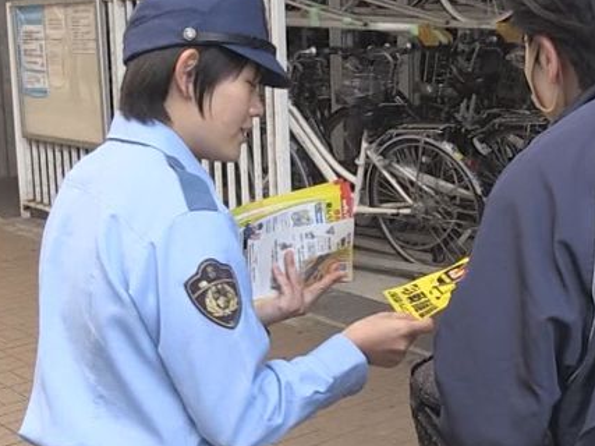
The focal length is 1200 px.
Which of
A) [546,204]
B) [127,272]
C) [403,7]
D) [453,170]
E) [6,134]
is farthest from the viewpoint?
[6,134]

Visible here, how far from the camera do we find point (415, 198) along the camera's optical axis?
6.98 m

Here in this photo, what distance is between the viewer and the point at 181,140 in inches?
74.1

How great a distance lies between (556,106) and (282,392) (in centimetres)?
57

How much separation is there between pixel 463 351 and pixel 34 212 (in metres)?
7.88

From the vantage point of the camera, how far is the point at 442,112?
7.71 m

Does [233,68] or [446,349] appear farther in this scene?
[233,68]

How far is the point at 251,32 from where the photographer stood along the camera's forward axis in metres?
1.85

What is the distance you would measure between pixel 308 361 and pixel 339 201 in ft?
1.65

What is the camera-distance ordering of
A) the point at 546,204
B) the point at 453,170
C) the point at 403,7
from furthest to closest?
1. the point at 403,7
2. the point at 453,170
3. the point at 546,204

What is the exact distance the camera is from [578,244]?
1.42 m

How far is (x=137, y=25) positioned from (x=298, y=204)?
1.63ft

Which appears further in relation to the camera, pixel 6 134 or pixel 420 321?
pixel 6 134

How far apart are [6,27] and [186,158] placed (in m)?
9.17

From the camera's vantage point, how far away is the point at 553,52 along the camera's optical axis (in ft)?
5.12

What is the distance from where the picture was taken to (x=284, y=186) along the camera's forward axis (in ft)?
21.0

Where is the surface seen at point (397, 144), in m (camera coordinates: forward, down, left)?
(7.04, -0.46, -0.59)

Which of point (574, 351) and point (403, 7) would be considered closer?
point (574, 351)

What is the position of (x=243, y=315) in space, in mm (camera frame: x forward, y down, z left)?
(1735, 134, 79)

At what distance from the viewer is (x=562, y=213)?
1.43 meters

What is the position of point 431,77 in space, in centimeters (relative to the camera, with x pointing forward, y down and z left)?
(848, -103, -94)

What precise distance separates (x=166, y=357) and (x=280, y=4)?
4658 millimetres

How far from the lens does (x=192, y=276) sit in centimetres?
171
